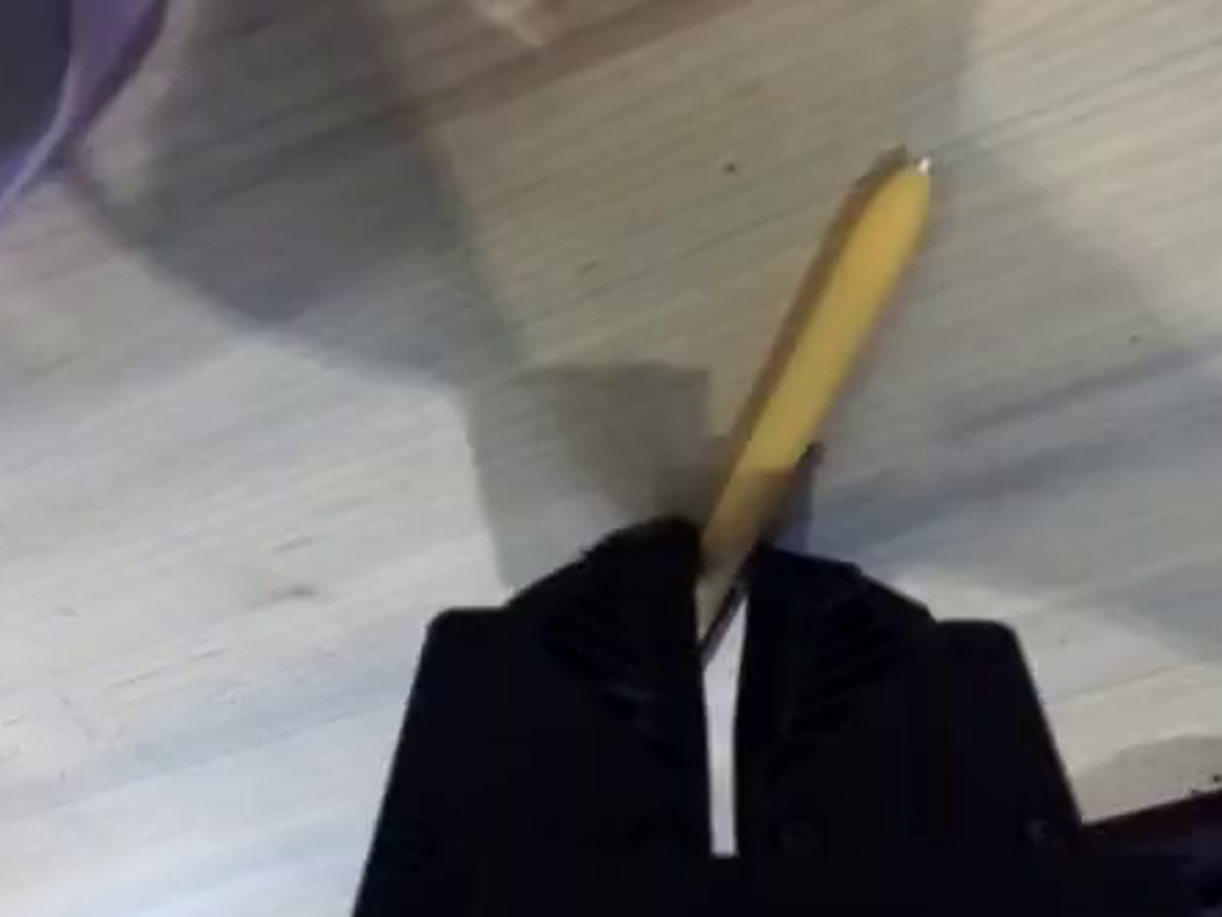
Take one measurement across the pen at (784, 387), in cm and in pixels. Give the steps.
Physical size: about 1.5 cm
Edge pixels: (758, 374), (829, 410)
Size in the image = sqrt((829 - 758)^2 + (410 - 374)^2) = 80 px
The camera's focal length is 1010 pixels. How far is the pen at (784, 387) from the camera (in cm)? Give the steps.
Depth = focal length * physical size / size in the image = 1010 * 1.5 / 80 = 18.9 cm
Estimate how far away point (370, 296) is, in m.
0.167
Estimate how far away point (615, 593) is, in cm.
17.2
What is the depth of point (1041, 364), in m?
0.189
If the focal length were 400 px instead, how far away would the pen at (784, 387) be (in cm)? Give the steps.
Depth = focal length * physical size / size in the image = 400 * 1.5 / 80 = 7.5 cm
